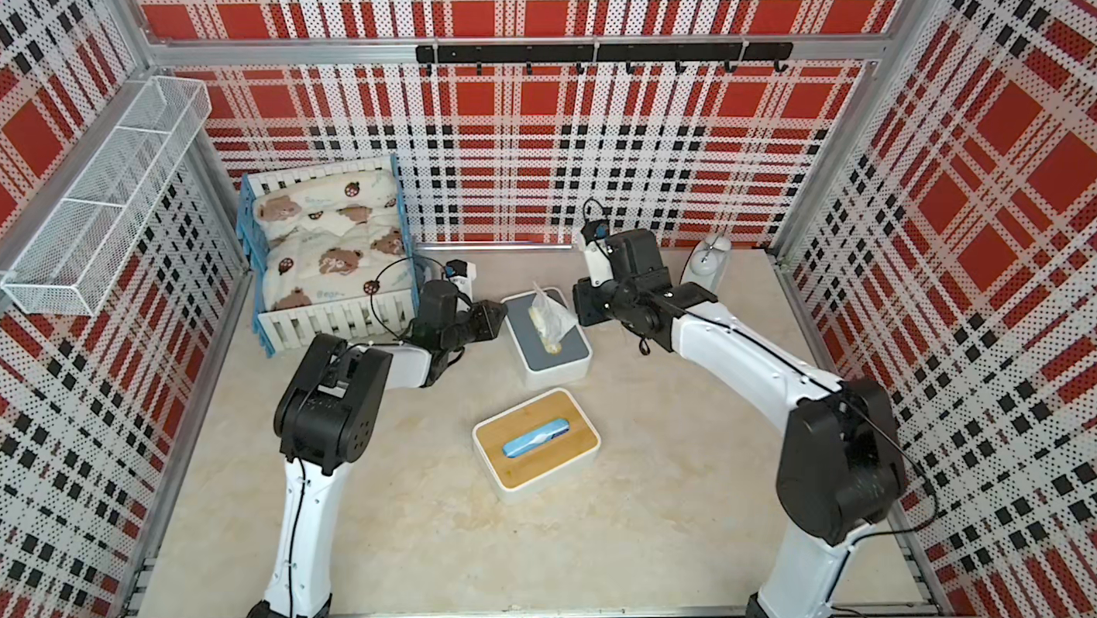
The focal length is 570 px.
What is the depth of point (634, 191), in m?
1.189
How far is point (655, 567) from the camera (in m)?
0.829
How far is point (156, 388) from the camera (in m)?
0.968
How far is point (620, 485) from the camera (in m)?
0.912
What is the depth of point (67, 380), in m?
0.759
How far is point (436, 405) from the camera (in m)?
1.000
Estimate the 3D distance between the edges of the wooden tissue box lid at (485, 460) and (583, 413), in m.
0.176
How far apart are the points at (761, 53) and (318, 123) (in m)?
0.771
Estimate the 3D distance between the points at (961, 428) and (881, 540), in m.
0.202
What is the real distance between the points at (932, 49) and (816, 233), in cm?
38.8
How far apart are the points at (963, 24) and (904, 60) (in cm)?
10.4
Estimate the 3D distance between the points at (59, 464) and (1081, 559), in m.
1.247
